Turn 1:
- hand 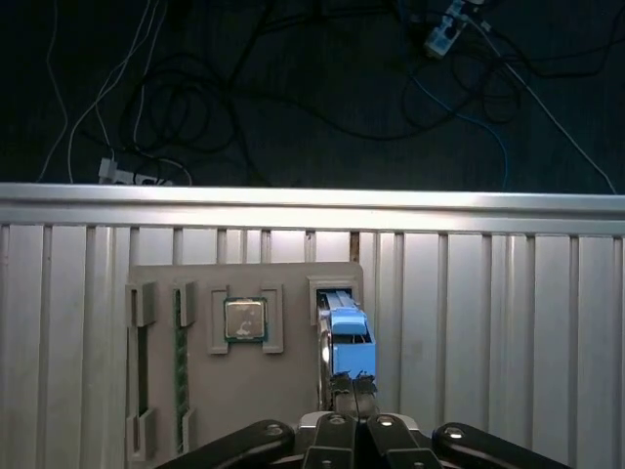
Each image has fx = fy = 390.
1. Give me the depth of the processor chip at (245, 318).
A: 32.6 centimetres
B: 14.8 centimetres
A
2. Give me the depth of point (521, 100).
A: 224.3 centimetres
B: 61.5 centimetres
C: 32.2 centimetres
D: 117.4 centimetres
D
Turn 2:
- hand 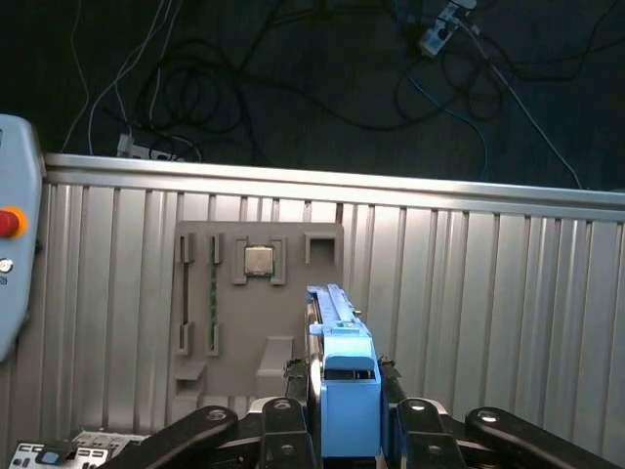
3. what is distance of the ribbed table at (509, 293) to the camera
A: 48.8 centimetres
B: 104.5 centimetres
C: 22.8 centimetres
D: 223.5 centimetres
A
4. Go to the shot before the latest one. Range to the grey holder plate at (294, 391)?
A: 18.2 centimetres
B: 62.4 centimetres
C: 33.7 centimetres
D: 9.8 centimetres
C
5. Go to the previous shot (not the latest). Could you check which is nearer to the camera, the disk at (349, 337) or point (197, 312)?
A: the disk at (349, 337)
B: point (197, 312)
A
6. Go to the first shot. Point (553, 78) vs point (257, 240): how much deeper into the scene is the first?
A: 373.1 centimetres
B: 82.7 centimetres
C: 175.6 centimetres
B
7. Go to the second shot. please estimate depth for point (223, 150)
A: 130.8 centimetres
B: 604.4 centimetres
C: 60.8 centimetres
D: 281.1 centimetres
A
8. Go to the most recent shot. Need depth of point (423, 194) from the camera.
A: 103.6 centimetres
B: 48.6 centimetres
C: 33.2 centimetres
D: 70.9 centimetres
B
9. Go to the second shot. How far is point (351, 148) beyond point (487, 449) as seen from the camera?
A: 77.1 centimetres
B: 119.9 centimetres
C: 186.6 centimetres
B
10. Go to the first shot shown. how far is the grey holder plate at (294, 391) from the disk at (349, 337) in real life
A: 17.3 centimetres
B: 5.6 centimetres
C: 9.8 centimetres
A
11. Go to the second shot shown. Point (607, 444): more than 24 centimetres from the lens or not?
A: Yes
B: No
A
